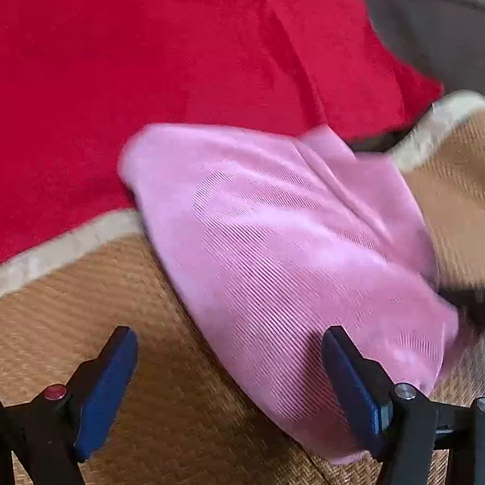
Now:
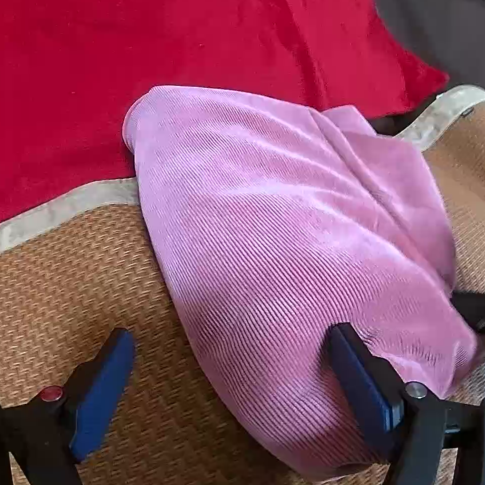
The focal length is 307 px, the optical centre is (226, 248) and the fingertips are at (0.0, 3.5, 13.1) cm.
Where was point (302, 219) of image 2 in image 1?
[296, 240]
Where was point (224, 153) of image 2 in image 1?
[222, 186]
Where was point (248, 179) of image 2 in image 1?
[245, 208]
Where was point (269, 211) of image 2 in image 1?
[267, 234]
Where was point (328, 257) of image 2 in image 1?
[321, 271]
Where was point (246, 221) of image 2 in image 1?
[248, 244]
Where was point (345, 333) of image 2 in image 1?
[337, 335]
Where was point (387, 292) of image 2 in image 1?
[375, 297]
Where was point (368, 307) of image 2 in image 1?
[358, 311]
